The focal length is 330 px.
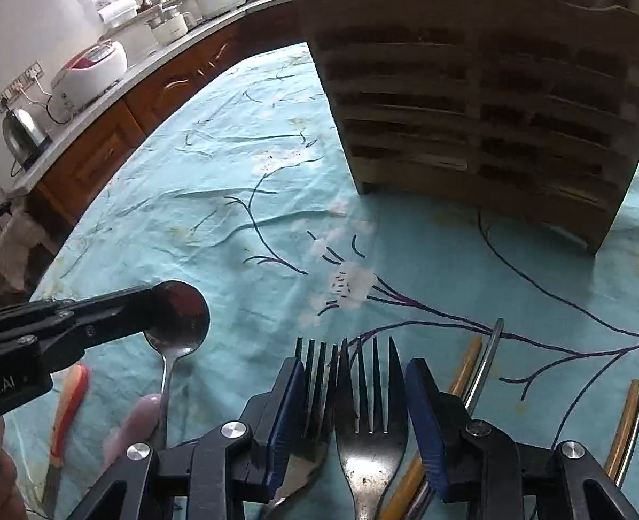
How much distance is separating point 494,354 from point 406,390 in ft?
0.130

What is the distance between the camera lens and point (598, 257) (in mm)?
117

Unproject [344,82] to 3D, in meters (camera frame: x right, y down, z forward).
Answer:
(0.010, -0.081, 0.135)

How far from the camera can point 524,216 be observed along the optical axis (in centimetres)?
13.8

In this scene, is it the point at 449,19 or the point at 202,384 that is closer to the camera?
the point at 449,19

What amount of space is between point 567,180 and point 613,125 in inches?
1.42

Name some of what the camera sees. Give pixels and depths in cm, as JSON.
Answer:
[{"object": "floral tablecloth", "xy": [249, 237], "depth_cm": 19.3}]

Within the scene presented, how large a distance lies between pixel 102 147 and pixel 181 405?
978mm

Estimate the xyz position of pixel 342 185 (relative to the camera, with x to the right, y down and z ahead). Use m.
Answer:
(0.013, -0.045, 0.195)

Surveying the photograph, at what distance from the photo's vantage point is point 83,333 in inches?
4.21

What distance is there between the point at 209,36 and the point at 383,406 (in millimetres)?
1377

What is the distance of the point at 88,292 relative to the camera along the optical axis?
0.228 meters

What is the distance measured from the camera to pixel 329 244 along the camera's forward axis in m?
0.170

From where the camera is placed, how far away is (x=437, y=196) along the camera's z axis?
16.2 cm

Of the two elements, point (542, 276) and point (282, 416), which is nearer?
point (282, 416)

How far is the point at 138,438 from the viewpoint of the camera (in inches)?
5.18

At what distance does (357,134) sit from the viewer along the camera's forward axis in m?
0.158

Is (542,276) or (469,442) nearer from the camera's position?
(469,442)
